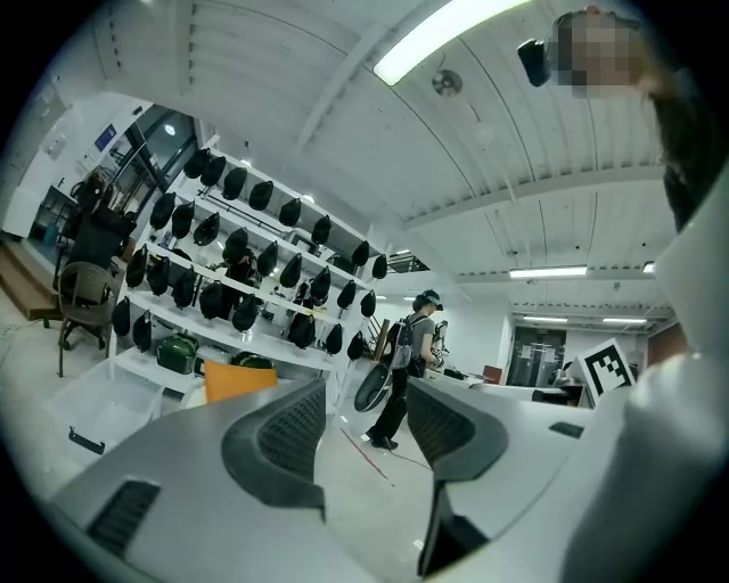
Query: Work out how far the spot at pixel [257, 205] is from the camera's viewpoint.
A) 1.64 meters
B) 1.04 meters
Result: B)
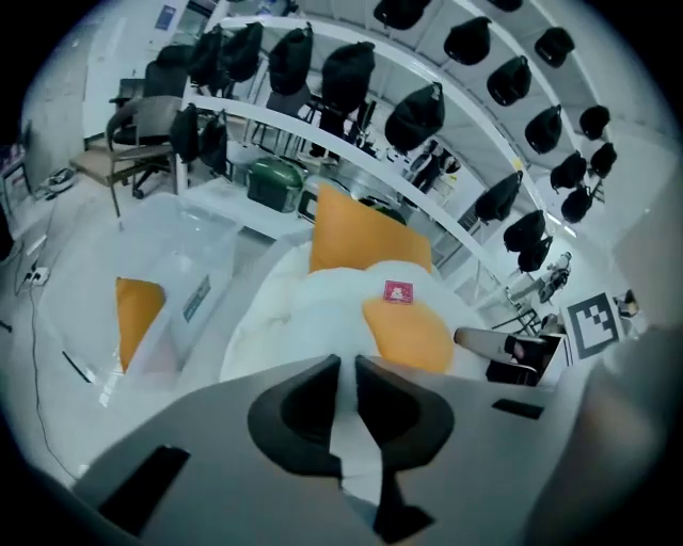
Query: Work out how far the spot at pixel [242, 288] is from the camera's viewpoint.
A) 0.58 meters
B) 1.74 meters
C) 1.00 meters
D) 0.33 meters
Result: D)
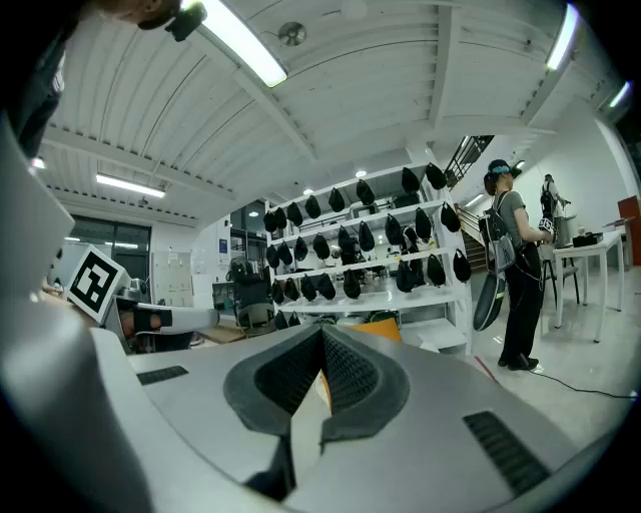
Query: Work out how far the spot at pixel [377, 186] is from the camera's viewpoint.
A) 11.48 meters
B) 1.50 meters
C) 2.95 meters
D) 5.82 meters
Result: B)
